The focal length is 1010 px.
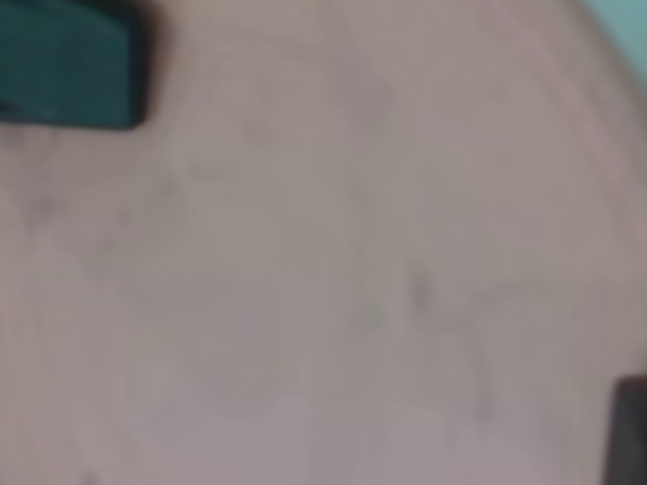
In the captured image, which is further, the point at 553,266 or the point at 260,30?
the point at 260,30

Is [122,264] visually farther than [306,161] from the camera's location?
Yes

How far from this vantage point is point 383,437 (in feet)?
0.494

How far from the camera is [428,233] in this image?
0.140 metres

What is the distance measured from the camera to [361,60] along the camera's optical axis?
0.141 m

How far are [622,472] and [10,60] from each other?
0.109 m

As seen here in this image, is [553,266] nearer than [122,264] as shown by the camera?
Yes

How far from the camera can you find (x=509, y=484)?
138mm

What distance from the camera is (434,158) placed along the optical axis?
0.448 feet

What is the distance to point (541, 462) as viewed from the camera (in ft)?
0.440

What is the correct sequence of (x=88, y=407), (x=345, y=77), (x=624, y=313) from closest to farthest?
(x=624, y=313) → (x=345, y=77) → (x=88, y=407)

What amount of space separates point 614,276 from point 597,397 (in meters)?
0.016

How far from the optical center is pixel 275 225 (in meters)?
0.157

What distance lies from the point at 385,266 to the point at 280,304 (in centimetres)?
2.2

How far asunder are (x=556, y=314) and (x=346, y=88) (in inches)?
1.71

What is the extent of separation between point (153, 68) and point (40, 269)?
0.161ft

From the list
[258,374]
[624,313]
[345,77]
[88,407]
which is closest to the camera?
[624,313]

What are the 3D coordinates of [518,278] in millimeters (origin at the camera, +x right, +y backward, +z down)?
(25, -132, 5)

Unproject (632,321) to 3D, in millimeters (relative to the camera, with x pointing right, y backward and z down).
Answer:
(37, -122, 9)

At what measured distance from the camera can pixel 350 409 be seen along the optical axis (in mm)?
154

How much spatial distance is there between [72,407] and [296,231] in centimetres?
6.4

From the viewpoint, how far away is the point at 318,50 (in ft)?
0.474

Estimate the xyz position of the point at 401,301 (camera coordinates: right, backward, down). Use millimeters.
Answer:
(11, -145, 8)
